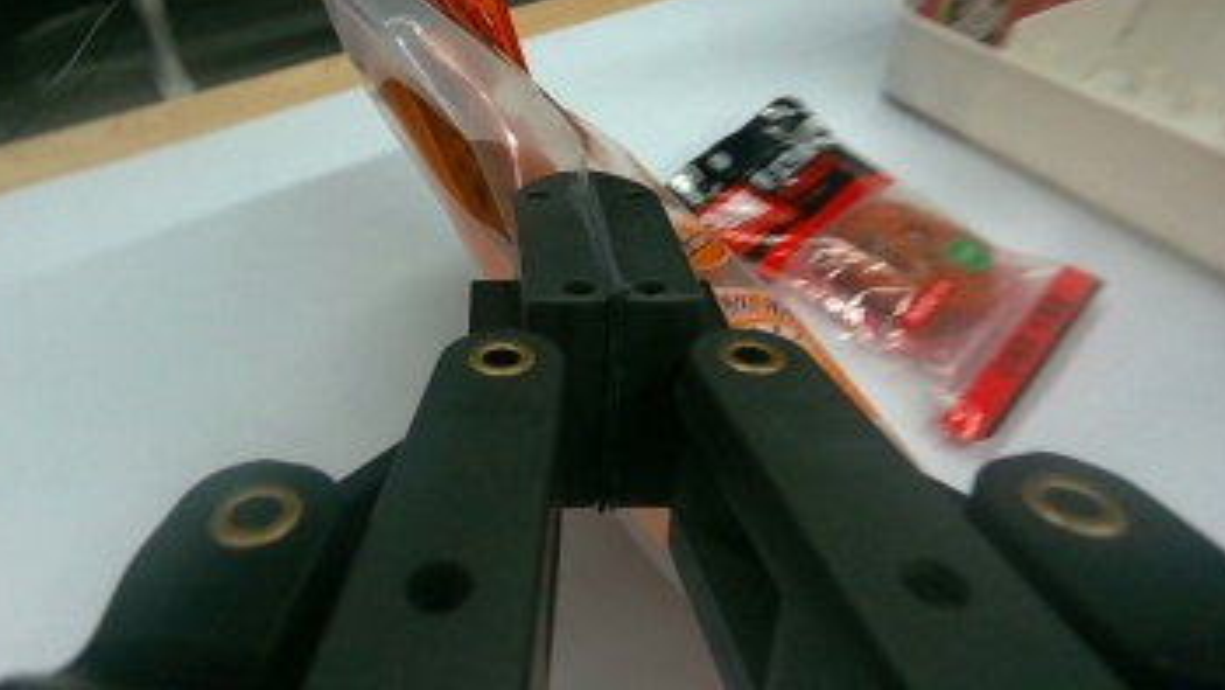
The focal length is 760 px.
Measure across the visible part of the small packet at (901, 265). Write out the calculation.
Physical size ≈ 15.5 cm
Edge pixels: (727, 137), (1037, 365)
Size in the image = √((1037 − 727)² + (365 − 137)²) = 385 px
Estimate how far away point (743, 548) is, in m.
0.072
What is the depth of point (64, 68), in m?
1.687
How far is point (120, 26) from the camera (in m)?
1.826
